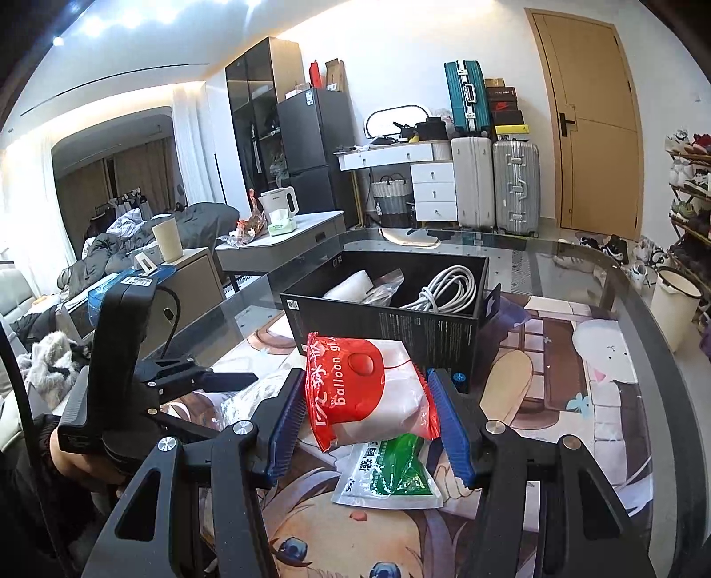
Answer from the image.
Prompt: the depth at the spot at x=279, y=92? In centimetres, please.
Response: 199.8 centimetres

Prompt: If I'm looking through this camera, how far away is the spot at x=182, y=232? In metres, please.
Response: 1.583 metres

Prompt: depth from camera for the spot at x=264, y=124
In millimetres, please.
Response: 2328 millimetres

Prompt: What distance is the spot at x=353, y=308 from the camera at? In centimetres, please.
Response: 21.6 centimetres

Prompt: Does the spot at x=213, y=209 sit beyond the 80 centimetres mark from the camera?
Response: yes

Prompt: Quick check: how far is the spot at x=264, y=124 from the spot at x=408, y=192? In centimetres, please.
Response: 181.2 centimetres

